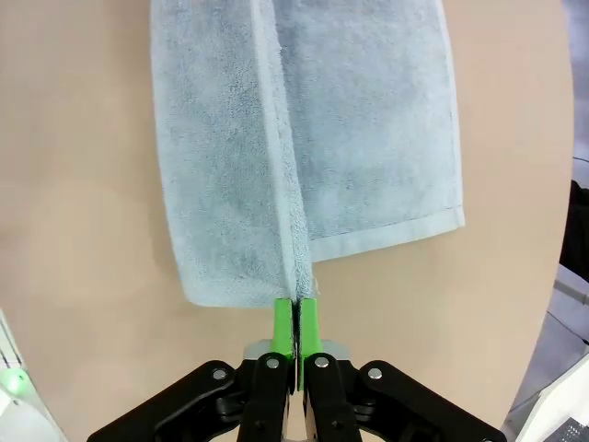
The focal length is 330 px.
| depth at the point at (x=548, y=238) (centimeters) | 31.2 |
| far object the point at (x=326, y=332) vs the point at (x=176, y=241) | point at (x=326, y=332) |
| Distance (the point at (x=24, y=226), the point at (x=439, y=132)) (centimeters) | 31.5 |
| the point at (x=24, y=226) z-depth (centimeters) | 17.8 |
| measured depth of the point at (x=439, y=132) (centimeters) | 23.4 |
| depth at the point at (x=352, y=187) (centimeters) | 22.8 |
